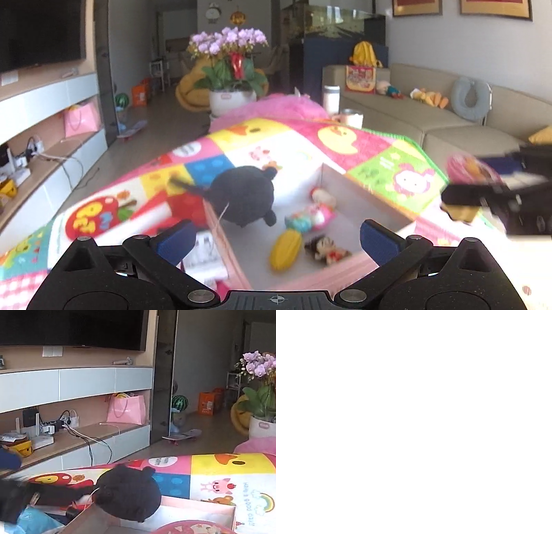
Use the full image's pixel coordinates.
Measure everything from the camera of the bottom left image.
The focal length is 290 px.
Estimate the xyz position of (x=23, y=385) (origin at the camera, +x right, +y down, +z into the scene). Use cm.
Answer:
(-62.8, -21.7, 149.7)

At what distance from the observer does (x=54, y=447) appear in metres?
1.807

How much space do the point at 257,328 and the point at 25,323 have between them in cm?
545.1

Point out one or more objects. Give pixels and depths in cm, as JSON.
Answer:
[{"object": "blue packet", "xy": [34, 521], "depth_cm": 38.2}]

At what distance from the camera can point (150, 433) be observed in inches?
108.18

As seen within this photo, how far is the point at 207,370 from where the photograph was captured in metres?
4.692

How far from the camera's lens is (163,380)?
2.864m

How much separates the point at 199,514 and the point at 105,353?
2.022 metres

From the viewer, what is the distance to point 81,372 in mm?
1867

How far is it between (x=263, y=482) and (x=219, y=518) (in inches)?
9.26

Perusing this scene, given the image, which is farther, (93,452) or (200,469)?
(93,452)

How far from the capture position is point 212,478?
608 mm

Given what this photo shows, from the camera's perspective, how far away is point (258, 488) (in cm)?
55.0

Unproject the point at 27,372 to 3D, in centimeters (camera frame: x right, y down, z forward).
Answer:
(-60.6, -28.8, 150.3)

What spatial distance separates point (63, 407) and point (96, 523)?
188.3 centimetres

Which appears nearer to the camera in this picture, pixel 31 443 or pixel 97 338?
pixel 31 443

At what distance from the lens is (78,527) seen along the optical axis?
35.0 cm

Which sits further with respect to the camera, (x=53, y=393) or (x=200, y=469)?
(x=53, y=393)
